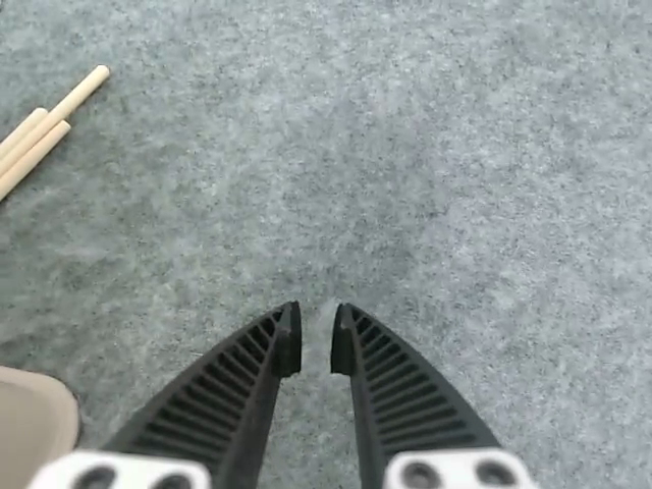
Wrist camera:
- As seen in the photo, which lies farther from the camera: the surface at x=609, y=265 or the surface at x=321, y=421?
- the surface at x=609, y=265
- Judge whether the surface at x=478, y=87 lies more than 3 inches away from the camera.
- yes
- Along the viewing direction, how far away is the surface at x=598, y=410?
- approximately 6.6 inches
- Looking at this photo, what's the depth of the surface at x=125, y=50?
- approximately 8.4 inches
